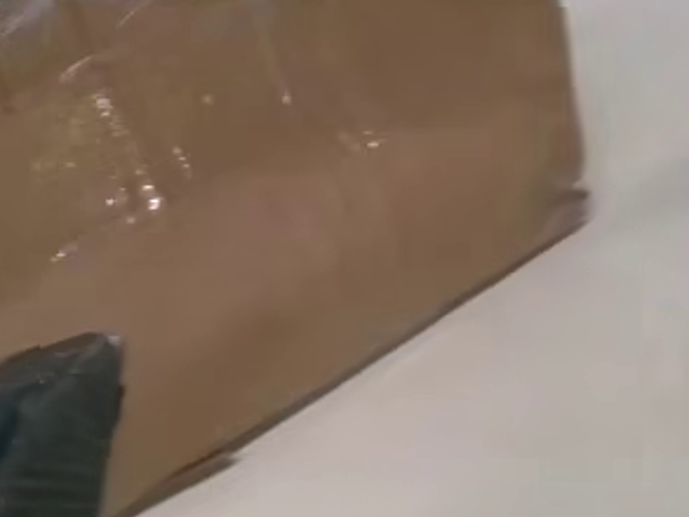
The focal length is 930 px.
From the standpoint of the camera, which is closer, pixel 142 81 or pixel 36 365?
pixel 36 365

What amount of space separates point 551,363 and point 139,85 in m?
0.146

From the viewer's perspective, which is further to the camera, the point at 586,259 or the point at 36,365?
the point at 586,259

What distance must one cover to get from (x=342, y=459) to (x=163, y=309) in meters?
0.067

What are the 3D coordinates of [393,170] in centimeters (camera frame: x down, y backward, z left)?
(-2.6, -27.9, -1.5)

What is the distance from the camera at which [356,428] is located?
27.5 cm

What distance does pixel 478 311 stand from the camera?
0.998 feet

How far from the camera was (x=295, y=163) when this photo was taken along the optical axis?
0.871ft

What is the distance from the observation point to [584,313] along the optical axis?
300mm

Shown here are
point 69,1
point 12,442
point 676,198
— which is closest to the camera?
point 12,442

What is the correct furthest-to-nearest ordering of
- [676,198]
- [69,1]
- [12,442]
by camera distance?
[676,198] > [69,1] > [12,442]

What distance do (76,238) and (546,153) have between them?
155mm

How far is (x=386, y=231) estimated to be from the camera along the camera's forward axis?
0.276 metres

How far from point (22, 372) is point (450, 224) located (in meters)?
0.216

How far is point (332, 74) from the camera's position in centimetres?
27.0

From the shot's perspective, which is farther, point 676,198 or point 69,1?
point 676,198

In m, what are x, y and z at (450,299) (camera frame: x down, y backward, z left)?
(0.013, -0.299, -0.034)

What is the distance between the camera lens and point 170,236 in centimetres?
25.3

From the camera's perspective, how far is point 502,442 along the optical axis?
0.874ft

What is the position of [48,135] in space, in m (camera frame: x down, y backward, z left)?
(-0.032, -0.243, 0.076)

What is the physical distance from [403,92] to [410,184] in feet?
0.090

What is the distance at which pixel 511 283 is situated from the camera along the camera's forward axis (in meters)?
0.312
